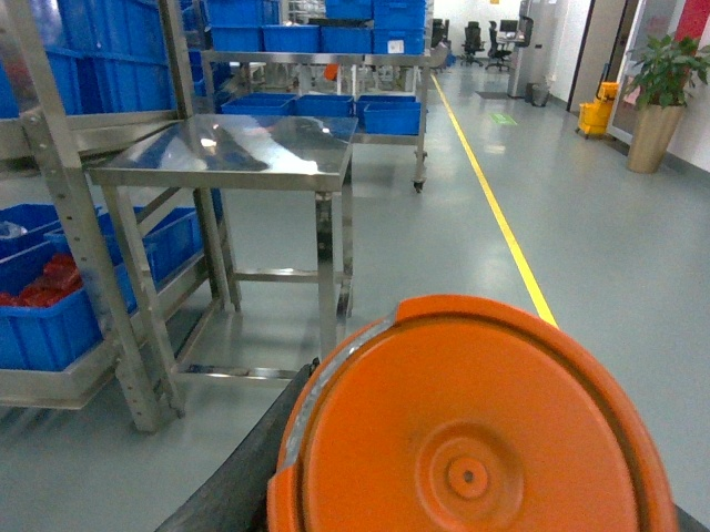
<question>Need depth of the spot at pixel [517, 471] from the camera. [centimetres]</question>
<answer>7.3 centimetres</answer>
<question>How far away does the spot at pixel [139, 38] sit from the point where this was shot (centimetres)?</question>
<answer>126.6 centimetres</answer>
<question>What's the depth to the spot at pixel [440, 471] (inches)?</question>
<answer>3.0 inches</answer>
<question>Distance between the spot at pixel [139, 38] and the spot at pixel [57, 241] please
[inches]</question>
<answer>26.4 inches</answer>
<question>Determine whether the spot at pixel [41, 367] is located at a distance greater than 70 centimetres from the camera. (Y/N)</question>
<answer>Y</answer>
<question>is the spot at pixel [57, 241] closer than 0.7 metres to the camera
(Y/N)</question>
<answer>N</answer>
